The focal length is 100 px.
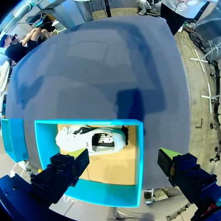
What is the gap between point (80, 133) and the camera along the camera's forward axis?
30.4cm

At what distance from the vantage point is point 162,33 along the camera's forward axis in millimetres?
345

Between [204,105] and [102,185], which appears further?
[204,105]

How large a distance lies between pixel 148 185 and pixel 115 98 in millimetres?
413

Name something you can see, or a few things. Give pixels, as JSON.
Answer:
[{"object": "white-and-black sneaker", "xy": [92, 139]}]

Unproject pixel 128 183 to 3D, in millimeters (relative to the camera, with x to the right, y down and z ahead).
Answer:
(67, 317, 332)

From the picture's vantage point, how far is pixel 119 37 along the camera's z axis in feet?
1.276

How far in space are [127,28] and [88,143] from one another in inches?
22.38

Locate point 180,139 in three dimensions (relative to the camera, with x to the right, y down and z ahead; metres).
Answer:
(0.282, 0.118, 0.309)

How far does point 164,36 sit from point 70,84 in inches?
21.01

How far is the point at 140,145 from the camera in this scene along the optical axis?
8.19 inches

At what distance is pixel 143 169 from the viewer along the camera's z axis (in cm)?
33.0

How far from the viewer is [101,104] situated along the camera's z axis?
38.0 cm

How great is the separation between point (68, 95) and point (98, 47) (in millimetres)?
271

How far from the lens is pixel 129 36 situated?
379 millimetres

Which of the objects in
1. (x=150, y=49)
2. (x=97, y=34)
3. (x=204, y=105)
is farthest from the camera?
(x=204, y=105)

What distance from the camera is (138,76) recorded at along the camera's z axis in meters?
0.358

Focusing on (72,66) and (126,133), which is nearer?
(126,133)
